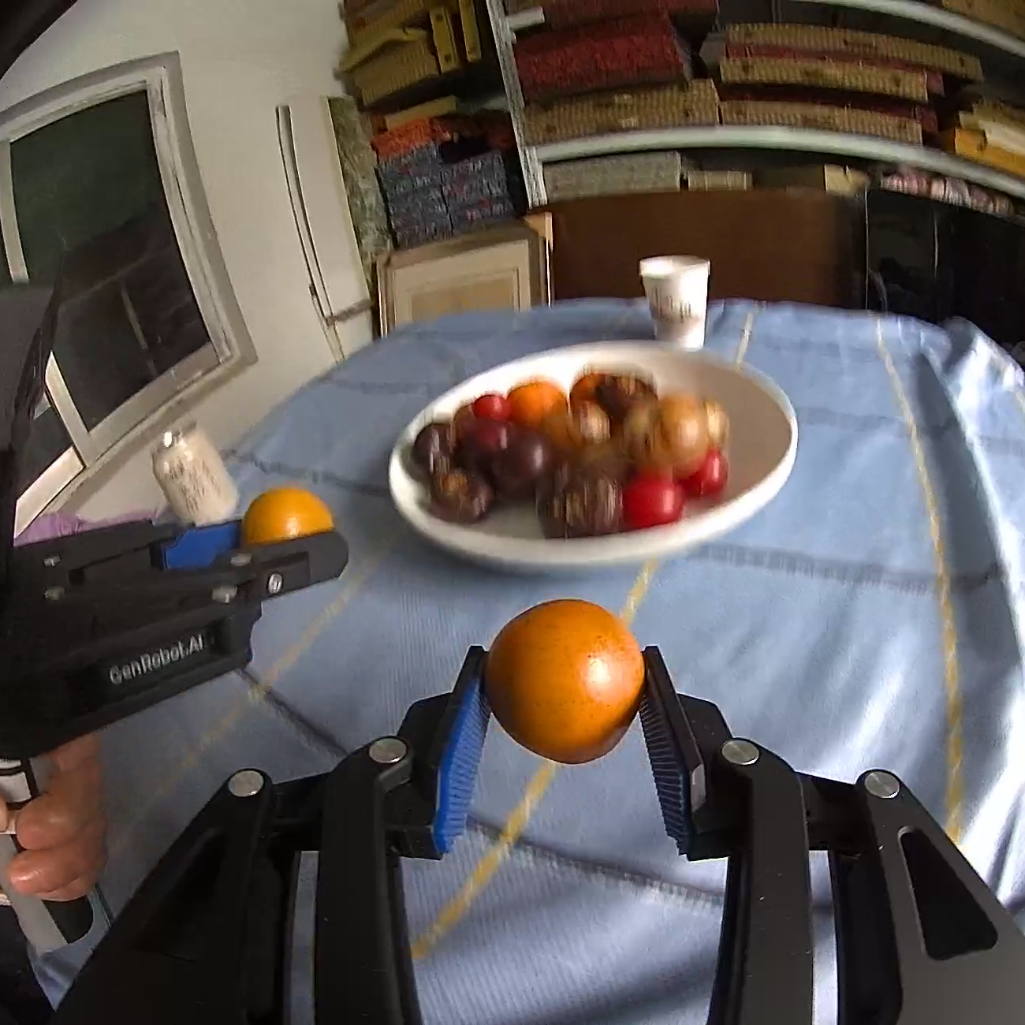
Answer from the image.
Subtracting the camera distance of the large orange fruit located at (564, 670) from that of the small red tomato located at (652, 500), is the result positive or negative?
positive
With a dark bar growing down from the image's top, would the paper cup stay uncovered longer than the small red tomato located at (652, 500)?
no
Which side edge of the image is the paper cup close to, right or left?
right
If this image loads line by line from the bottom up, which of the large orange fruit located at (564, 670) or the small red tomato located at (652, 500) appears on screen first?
the large orange fruit
